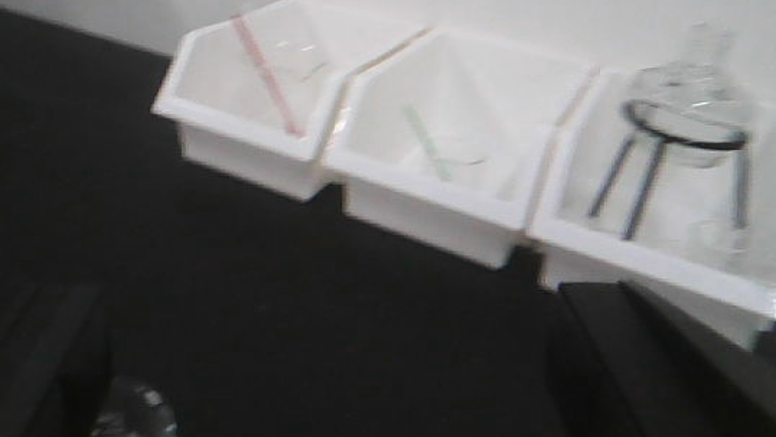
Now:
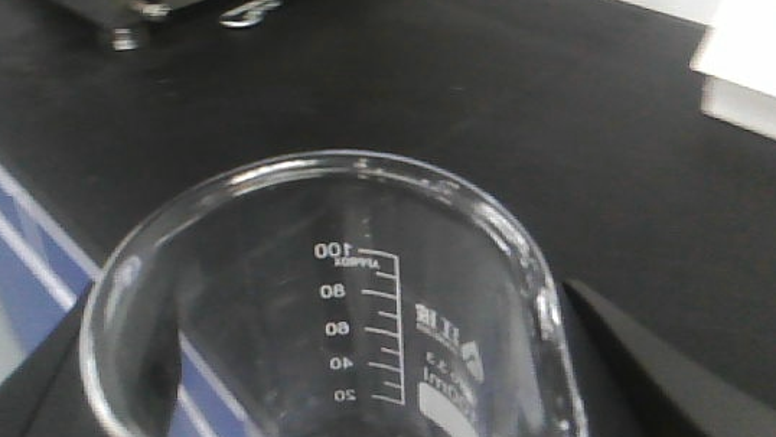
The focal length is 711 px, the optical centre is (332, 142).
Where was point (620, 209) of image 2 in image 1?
[24, 272]
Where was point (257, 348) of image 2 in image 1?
out of view
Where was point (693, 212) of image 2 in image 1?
[110, 266]
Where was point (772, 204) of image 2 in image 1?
[204, 248]
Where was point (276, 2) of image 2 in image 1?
out of view
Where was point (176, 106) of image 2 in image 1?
out of view
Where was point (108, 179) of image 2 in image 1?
out of view
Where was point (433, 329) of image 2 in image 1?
out of view
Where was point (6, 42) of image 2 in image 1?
out of view
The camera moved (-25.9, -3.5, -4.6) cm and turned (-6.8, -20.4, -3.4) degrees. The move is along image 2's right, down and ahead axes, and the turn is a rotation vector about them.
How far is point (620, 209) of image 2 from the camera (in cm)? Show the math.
Same point in image 1: (24, 272)
Lens distortion: small
With the camera's turn undone = (24, 272) rotated by (6.8, 20.4, 3.4) degrees = (293, 169)
Parallax in x = 293 − 620 = -327 px
Pixels from centre = 293 − 332 = -39 px
Depth = (focal length × move right − pixels from centre × move ahead) / parallax = (711 × (-25.9) − (-39) × (-4.6)) / (-327) = (-18414.9 − 179.4) / (-327) = -18594.3 / (-327) = 56.9 cm
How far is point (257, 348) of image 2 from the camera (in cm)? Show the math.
Same point in image 1: out of view, so can't triangulate
Depth ≈ 14.2 cm
